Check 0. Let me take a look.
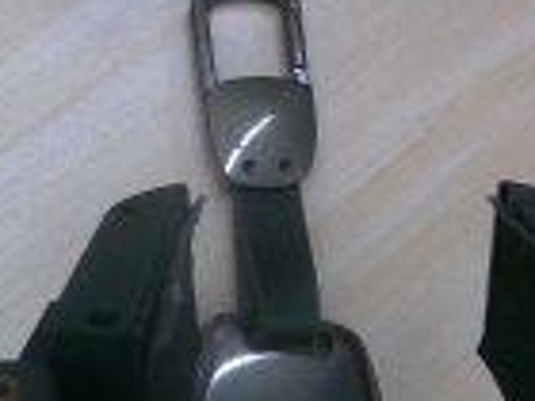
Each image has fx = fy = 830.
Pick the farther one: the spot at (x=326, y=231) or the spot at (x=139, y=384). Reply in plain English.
That's the spot at (x=326, y=231).
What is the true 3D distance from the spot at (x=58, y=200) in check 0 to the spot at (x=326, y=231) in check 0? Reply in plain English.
About 51 millimeters apart.
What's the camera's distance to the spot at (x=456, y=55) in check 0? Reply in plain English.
173 millimeters.
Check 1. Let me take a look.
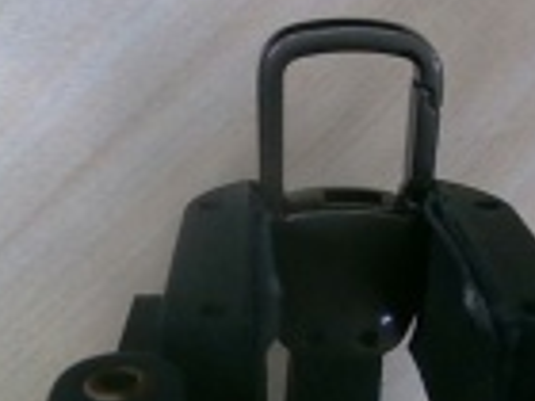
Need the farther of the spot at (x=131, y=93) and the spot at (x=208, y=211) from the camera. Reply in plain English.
The spot at (x=131, y=93) sits farther back.
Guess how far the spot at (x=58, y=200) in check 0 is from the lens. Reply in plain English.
Maybe 151 millimeters.
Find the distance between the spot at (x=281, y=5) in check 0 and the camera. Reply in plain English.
Roughly 163 millimeters.
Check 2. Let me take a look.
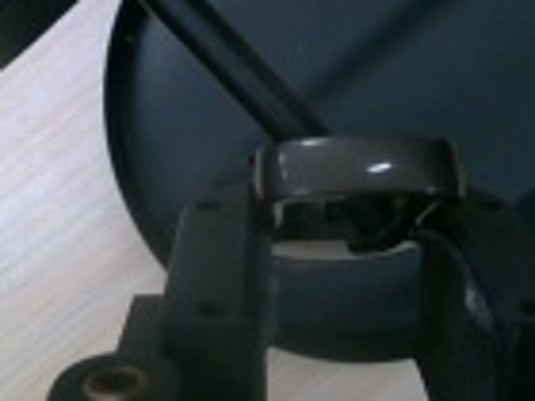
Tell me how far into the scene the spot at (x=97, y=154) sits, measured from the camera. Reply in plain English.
Estimated at 265 millimeters.
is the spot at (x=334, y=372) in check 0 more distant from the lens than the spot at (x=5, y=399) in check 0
yes
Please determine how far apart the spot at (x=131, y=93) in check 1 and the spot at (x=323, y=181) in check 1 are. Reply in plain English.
Roughly 36 millimeters in a straight line.
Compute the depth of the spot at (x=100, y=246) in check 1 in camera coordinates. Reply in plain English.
141 millimeters or so.
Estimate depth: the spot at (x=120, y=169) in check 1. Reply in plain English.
That's 140 millimeters.
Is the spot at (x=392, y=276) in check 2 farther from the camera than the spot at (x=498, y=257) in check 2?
yes
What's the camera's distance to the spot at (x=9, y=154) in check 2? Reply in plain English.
Roughly 264 millimeters.
